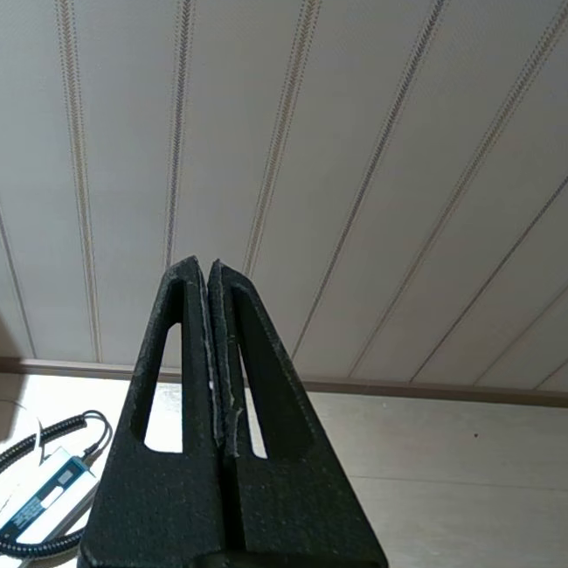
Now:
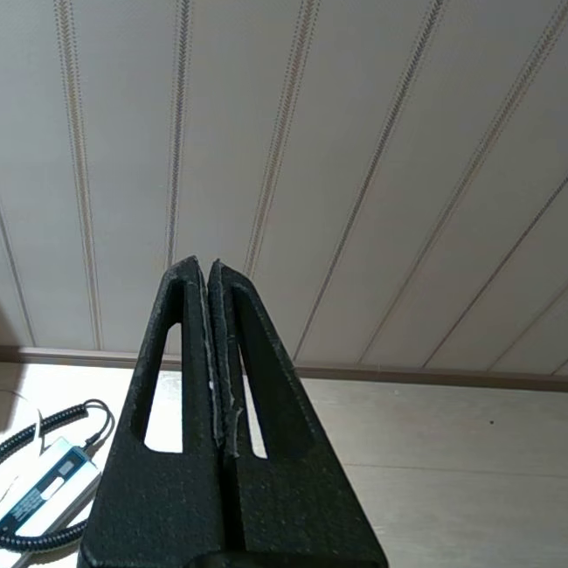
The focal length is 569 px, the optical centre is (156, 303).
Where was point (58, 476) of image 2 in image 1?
[58, 485]
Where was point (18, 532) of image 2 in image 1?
[19, 539]
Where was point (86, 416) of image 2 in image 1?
[85, 426]
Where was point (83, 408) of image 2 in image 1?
[82, 419]
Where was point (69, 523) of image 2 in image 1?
[68, 530]
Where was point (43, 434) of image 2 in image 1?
[43, 444]
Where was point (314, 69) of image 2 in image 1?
[304, 107]
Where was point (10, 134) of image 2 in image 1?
[16, 161]
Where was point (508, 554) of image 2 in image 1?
[489, 563]
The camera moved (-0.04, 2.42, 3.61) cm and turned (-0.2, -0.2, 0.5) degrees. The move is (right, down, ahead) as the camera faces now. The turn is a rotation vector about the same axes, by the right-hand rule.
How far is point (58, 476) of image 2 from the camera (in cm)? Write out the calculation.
Same point in image 1: (58, 485)
Lens distortion: small
With the camera's turn undone = (58, 485) rotated by (0.2, 0.2, -0.5) degrees = (62, 484)
Parallax in y = 484 − 476 = 8 px, too small to triangulate
Depth ≈ 93.9 cm
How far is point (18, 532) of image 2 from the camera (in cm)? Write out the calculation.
Same point in image 1: (19, 539)
Lens distortion: small
With the camera's turn undone = (19, 539) rotated by (0.2, 0.2, -0.5) degrees = (23, 538)
Parallax in y = 538 − 532 = 6 px, too small to triangulate
Depth ≈ 88.3 cm
